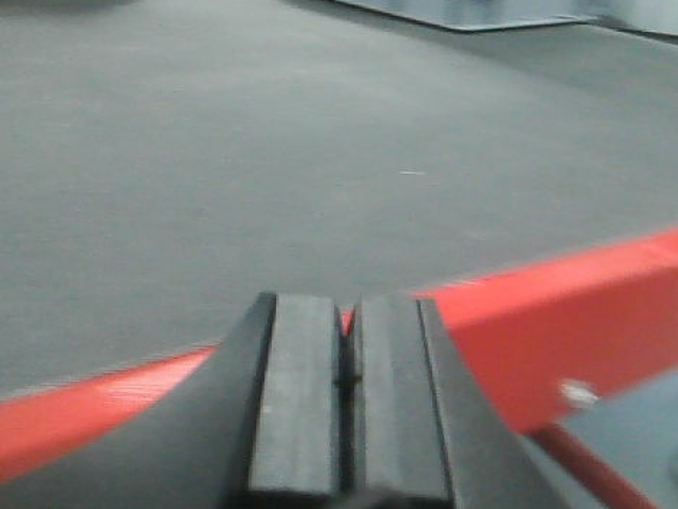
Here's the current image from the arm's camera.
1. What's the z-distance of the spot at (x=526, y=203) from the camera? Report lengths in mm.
572 mm
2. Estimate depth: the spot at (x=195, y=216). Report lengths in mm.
506 mm
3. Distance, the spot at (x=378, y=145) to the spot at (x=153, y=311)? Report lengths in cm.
33.9 cm
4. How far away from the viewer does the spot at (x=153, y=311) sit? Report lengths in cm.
39.5 cm
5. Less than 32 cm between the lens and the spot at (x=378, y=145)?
no
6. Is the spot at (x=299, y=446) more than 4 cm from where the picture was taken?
yes
